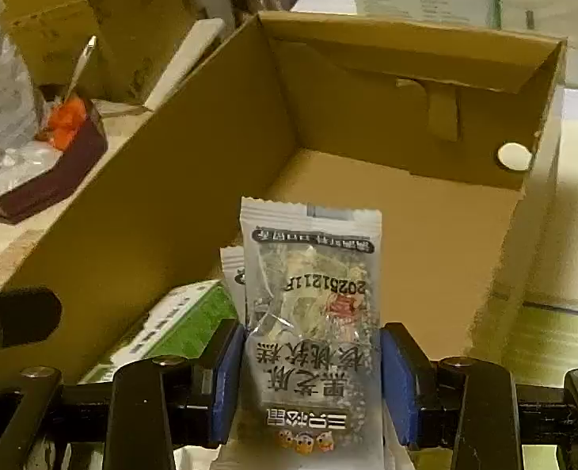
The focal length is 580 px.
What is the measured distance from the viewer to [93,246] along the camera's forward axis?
1.056 feet

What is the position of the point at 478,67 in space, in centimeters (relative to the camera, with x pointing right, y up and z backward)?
(11.3, 9.8, -33.1)

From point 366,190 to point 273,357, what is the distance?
312 mm

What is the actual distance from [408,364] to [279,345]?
0.125 ft

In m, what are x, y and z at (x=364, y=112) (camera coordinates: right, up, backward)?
(0.054, 0.086, -0.415)

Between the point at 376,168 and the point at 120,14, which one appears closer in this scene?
the point at 376,168

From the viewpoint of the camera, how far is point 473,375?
93 millimetres

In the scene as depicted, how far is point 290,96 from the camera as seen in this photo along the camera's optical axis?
44.1cm

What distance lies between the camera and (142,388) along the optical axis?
3.53 inches

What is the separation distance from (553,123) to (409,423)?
0.796 ft

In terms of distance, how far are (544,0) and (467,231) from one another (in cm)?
19.3

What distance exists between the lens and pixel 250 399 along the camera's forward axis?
136 mm

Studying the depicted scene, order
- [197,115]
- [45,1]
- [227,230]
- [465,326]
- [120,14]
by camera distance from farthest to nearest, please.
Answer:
[120,14], [45,1], [227,230], [197,115], [465,326]

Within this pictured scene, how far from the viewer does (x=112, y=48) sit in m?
1.110

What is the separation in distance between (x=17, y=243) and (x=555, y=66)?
90.4 cm

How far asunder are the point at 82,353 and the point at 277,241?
0.223 metres

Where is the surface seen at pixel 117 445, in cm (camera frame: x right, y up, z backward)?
(-2.3, -2.8, -7.2)

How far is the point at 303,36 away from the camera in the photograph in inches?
15.27

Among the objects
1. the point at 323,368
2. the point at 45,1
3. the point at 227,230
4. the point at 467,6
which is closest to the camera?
the point at 323,368

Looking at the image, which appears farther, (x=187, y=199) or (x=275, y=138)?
(x=275, y=138)

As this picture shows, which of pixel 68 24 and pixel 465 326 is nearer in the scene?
pixel 465 326

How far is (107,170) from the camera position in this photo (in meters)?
0.320

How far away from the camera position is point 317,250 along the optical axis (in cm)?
15.1
